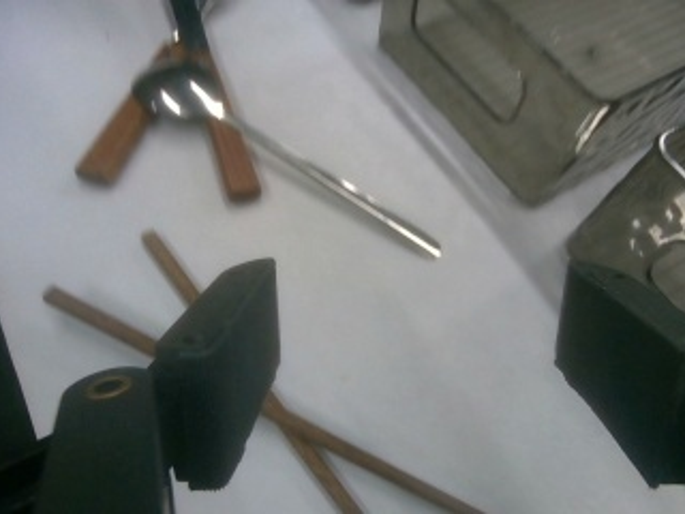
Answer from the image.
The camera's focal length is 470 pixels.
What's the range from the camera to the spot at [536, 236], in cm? About 23.5 centimetres
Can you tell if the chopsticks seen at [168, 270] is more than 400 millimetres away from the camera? No
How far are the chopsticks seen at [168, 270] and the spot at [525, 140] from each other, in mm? About 176 millimetres
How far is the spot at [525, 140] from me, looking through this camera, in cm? About 21.6 centimetres
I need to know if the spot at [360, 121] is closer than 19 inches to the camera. Yes
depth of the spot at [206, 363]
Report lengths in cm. About 6.6 centimetres
